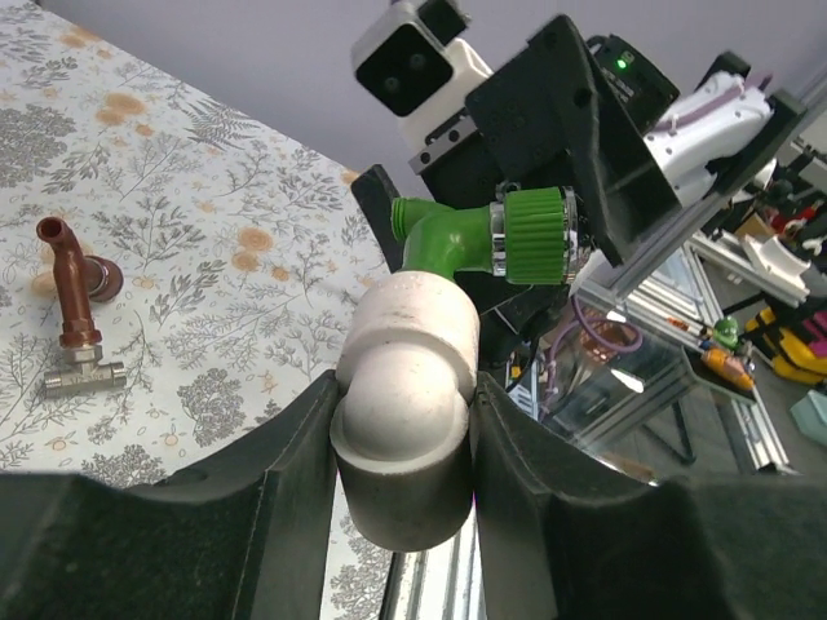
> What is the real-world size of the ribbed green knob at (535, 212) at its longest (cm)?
Roughly 3.5 cm.
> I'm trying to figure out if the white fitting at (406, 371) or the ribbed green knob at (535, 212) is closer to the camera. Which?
The white fitting is closer to the camera.
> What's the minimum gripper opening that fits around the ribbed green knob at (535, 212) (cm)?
Approximately 2.1 cm.
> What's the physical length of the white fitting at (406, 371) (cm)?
Best guess, 7.2 cm.
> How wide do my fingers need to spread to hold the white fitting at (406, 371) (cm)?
That'd be about 3.1 cm.
